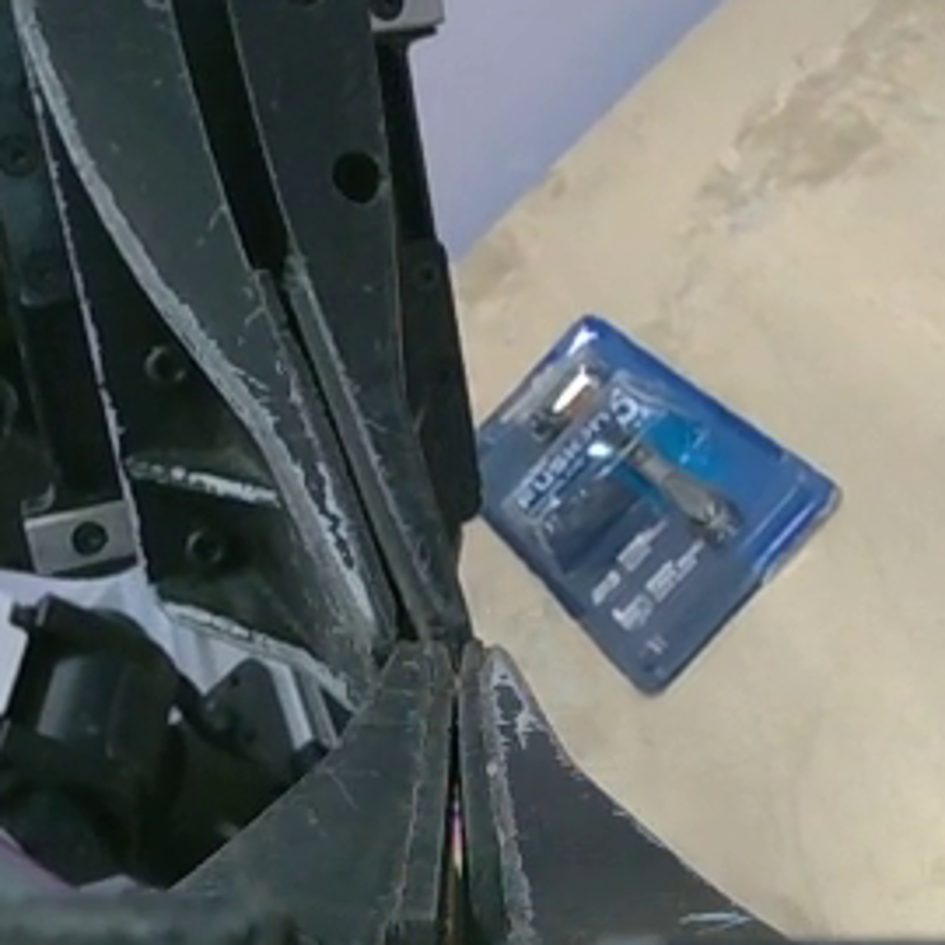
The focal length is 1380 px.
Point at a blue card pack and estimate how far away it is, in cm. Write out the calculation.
Position in the image: (652, 498)
Opposite edges: (547, 582), (716, 404)
Size in the image = sqrt((716 - 547)^2 + (582 - 404)^2) = 245 px
Real size ≈ 9.9 cm
Distance = focal length * real size / size in the image = 1380 * 9.9 / 245 = 55.8 cm
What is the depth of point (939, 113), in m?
0.568
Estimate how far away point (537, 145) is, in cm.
76.1
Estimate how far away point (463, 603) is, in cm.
16.4
